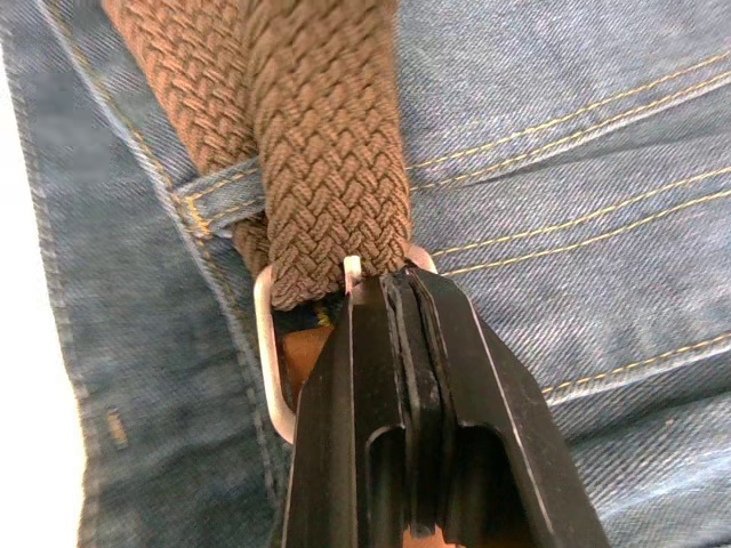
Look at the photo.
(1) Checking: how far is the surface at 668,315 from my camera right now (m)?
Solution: 0.104
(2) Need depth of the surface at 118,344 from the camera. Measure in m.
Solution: 0.103
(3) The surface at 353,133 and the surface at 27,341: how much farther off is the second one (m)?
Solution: 0.020
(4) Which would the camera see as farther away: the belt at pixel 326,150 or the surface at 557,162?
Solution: surface at 557,162
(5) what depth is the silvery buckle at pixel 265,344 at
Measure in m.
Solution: 0.090
